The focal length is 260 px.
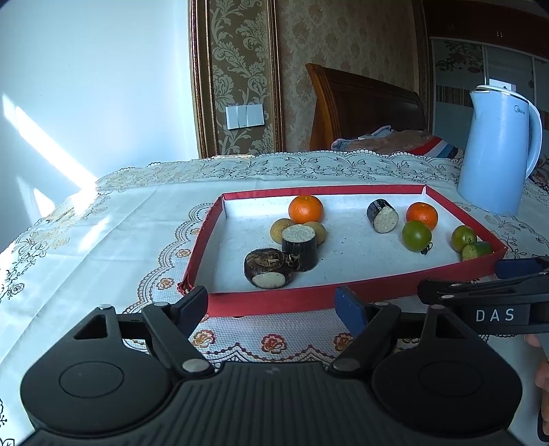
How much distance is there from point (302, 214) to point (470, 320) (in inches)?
8.66

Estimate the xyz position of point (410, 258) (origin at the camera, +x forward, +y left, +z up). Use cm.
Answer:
(24.5, -14.8, -3.2)

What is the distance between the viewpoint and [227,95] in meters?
0.855

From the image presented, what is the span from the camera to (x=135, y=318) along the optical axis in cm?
8.8

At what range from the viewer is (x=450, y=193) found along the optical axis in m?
0.410

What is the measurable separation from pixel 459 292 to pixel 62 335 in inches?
12.32

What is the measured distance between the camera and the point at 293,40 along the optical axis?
1002 millimetres

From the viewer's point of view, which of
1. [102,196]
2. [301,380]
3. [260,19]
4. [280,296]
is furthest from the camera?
[260,19]

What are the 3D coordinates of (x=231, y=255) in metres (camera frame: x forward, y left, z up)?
(0.270, 0.042, -0.029)

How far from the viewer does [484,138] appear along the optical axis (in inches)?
12.58

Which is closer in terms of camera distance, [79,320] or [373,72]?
[79,320]

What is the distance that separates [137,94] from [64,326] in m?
0.795

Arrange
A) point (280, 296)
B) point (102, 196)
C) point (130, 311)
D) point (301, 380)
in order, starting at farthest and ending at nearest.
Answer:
point (102, 196), point (130, 311), point (280, 296), point (301, 380)

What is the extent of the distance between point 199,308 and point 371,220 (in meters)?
0.236

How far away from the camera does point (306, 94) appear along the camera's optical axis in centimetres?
117.1

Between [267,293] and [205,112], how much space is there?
2.678 ft

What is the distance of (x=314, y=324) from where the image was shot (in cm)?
18.5

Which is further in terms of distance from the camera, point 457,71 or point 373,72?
point 457,71

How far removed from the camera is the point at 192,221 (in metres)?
0.348

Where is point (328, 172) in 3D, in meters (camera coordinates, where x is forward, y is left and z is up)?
(0.520, -0.118, 0.116)

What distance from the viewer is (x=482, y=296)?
104 millimetres

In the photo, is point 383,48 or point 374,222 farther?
point 383,48

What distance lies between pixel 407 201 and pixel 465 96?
3543mm
